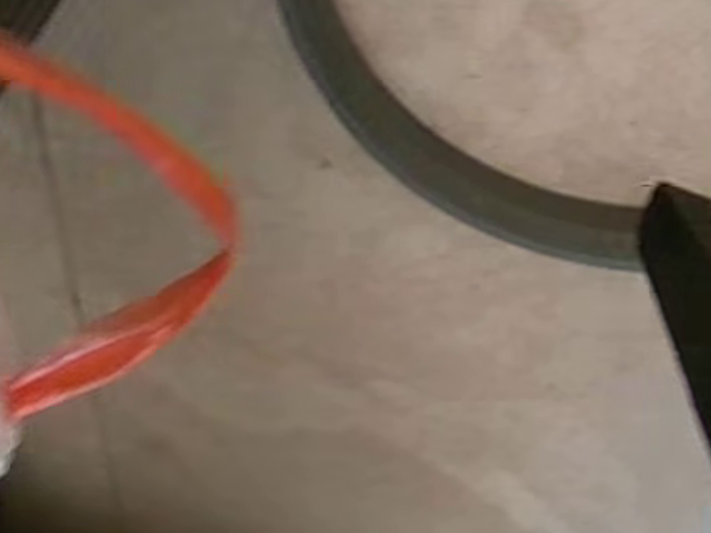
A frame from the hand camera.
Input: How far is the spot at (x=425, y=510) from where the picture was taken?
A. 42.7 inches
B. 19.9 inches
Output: B
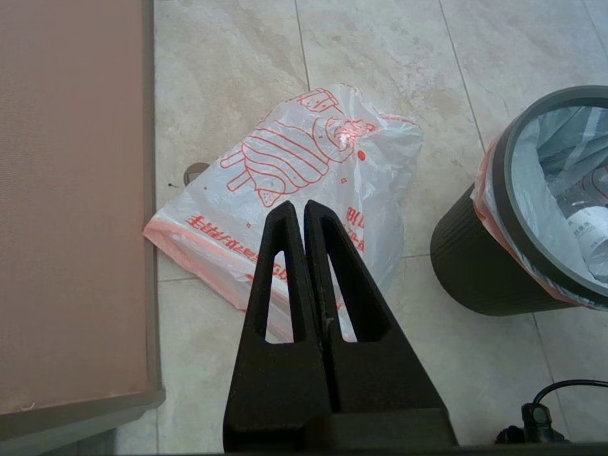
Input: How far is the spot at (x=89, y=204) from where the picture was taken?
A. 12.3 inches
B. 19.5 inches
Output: B
